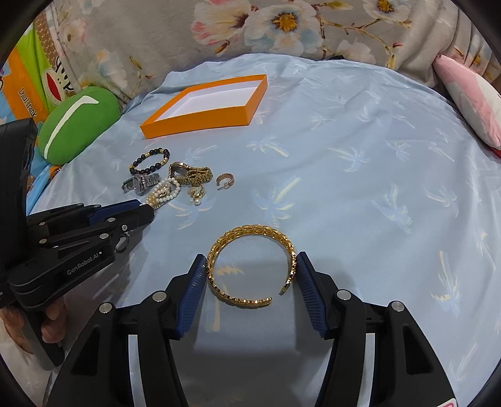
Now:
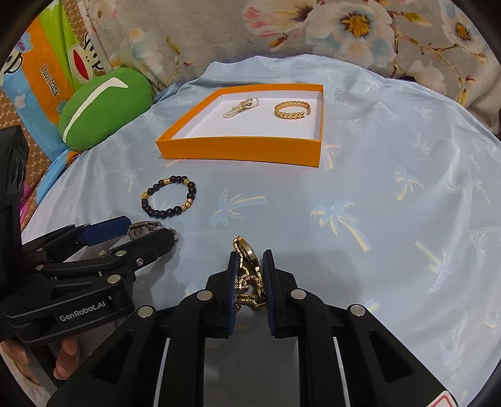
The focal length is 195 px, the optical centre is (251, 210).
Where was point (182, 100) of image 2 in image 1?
[147, 107]
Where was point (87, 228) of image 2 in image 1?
moved
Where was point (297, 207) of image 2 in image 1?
[237, 145]
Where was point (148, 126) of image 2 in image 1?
[122, 131]
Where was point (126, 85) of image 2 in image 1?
[97, 101]
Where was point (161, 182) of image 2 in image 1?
[143, 156]
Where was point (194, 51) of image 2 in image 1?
[154, 65]
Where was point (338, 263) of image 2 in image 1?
[266, 164]
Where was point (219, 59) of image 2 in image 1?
[175, 69]
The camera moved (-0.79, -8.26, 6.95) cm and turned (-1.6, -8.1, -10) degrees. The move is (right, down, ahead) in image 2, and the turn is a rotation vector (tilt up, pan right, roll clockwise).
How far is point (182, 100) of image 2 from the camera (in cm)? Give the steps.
Same point in image 1: (147, 107)
Lens distortion: too large to triangulate
Depth by eye: about 40.1 cm
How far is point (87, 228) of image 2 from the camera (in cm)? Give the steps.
Same point in image 1: it moved, so can't triangulate
Depth by eye: about 12.9 cm
